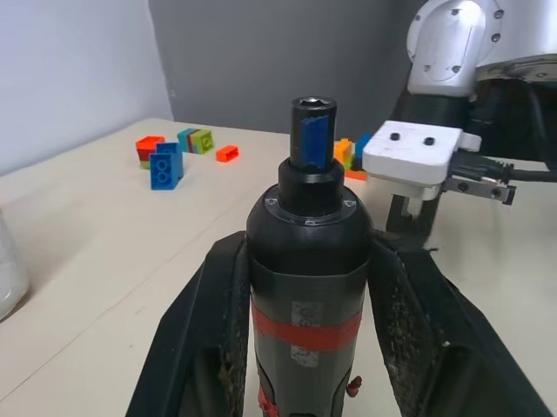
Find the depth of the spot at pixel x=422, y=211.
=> approximately 0.244 meters
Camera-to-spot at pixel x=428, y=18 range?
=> approximately 0.232 meters
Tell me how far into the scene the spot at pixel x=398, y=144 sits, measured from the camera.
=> approximately 0.199 meters
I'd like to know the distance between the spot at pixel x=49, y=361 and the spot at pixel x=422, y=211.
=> approximately 0.273 meters
